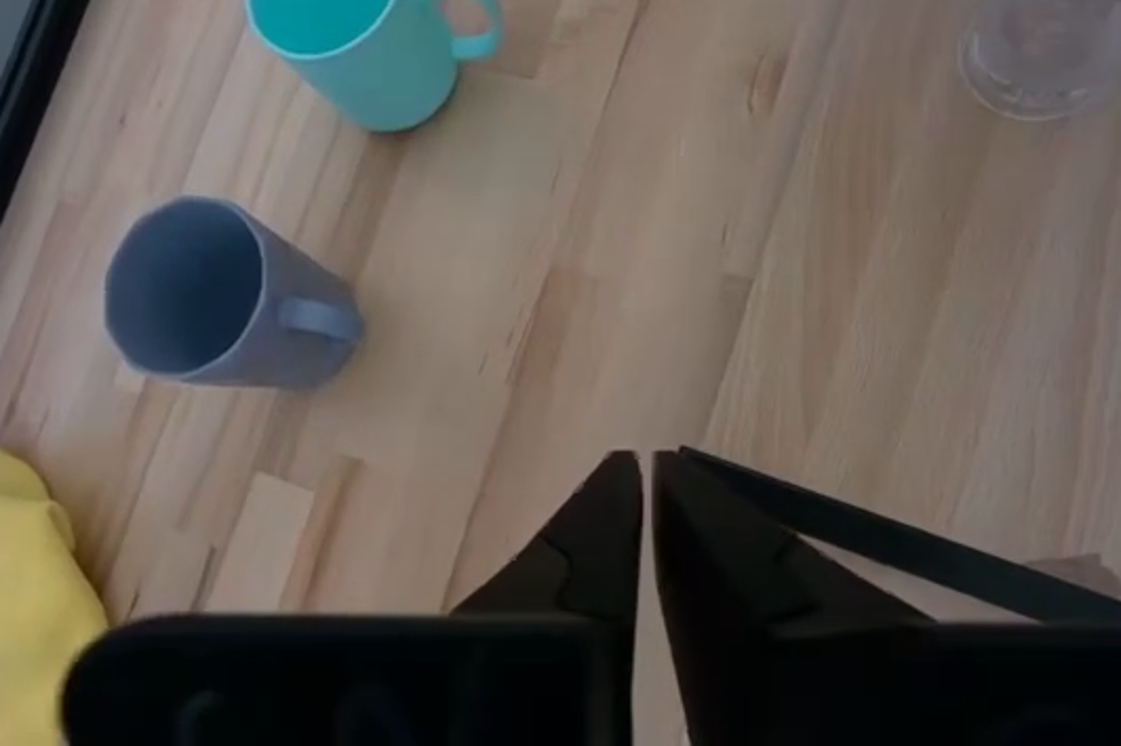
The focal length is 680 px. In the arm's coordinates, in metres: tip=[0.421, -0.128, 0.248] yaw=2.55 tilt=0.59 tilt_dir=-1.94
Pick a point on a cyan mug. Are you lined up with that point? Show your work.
Cyan mug: pixel (376, 49)
Where the gripper would land: (683, 517)
Gap right in the image: about -0.139 m
Gap up in the image: about 0.223 m
Image right, in the arm's axes = (cos(yaw), sin(yaw)) = (cos(2.55), sin(2.55)) = (-0.830, 0.558)
Image up, in the arm's axes = (-sin(yaw), cos(yaw)) = (-0.558, -0.830)
Move = gap right * image right + gap up * image up = -0.139 * (-0.830, 0.558) + 0.223 * (-0.558, -0.830) = (-0.009, -0.263) m
Goal = tip + move = (0.421, -0.128) + (-0.009, -0.263) = (0.412, -0.391) m
Distance to move = sqrt((-0.009)^2 + (-0.263)^2) = 0.263 m
Lined up (within 0.02 m)? 0.263 >= 0.02, so no
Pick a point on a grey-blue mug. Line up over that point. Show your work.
Grey-blue mug: pixel (205, 321)
Where the gripper would land: (683, 517)
Gap right in the image: about -0.253 m
Gap up in the image: about 0.104 m
Image right, in the arm's axes = (cos(yaw), sin(yaw)) = (cos(2.55), sin(2.55)) = (-0.830, 0.558)
Image up, in the arm's axes = (-sin(yaw), cos(yaw)) = (-0.558, -0.830)
Move = gap right * image right + gap up * image up = -0.253 * (-0.830, 0.558) + 0.104 * (-0.558, -0.830) = (0.152, -0.227) m
Goal = tip + move = (0.421, -0.128) + (0.152, -0.227) = (0.573, -0.355) m
Distance to move = sqrt(0.152^2 + (-0.227)^2) = 0.273 m
Lined up to begin with (within 0.02 m)? 0.273 >= 0.02, so no
